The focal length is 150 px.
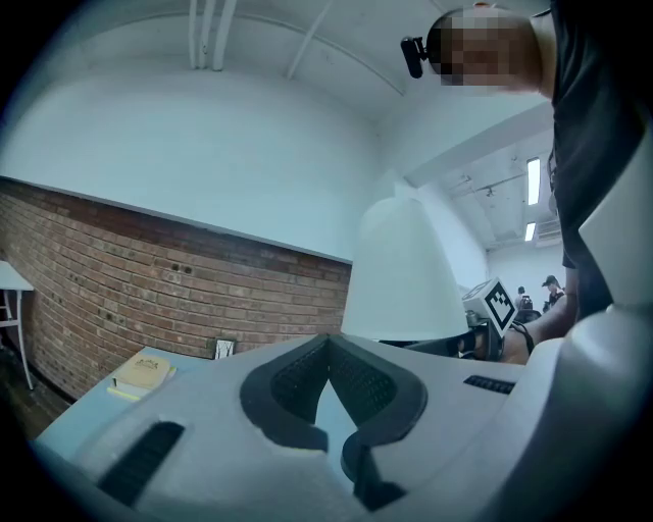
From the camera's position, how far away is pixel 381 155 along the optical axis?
1.349 meters

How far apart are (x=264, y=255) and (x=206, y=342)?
0.574m

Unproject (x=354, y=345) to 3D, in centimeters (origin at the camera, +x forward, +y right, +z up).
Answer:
(8.9, 1.8, -5.5)

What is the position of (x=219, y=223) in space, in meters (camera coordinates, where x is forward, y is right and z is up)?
(0.636, -0.500, 0.163)

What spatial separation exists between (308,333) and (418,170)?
4.677ft

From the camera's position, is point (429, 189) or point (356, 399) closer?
point (356, 399)

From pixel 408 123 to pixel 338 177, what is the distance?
37.31 inches

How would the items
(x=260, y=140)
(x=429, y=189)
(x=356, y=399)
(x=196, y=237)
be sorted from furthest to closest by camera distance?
1. (x=429, y=189)
2. (x=260, y=140)
3. (x=196, y=237)
4. (x=356, y=399)

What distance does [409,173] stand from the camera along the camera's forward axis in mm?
1048

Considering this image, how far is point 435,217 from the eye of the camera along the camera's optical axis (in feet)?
5.768

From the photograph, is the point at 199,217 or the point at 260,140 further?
the point at 260,140

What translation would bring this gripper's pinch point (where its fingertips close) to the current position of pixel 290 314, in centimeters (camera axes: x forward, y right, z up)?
(76.1, -21.9, -28.1)

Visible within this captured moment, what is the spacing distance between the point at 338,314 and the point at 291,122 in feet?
4.728

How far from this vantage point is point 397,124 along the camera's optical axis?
117.5 centimetres

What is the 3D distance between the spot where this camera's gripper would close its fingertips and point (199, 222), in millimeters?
809

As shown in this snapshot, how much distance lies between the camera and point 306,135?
3.141 feet

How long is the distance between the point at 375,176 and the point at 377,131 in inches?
31.46

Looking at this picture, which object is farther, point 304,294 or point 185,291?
point 304,294

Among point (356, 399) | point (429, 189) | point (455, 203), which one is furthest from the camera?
point (455, 203)

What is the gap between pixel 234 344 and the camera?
67.3cm

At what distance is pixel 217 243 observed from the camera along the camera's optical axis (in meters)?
0.735

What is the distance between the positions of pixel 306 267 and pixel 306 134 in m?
0.986

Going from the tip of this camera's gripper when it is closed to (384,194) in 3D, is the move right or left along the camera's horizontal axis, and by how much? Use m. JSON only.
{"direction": "right", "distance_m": 0.429}

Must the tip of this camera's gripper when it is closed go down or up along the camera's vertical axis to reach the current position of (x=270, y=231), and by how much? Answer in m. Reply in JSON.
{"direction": "up", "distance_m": 0.188}

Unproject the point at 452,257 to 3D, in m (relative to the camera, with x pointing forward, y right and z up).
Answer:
(1.858, 1.826, 0.013)

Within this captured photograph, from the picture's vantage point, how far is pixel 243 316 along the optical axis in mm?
744

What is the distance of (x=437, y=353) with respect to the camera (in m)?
0.139
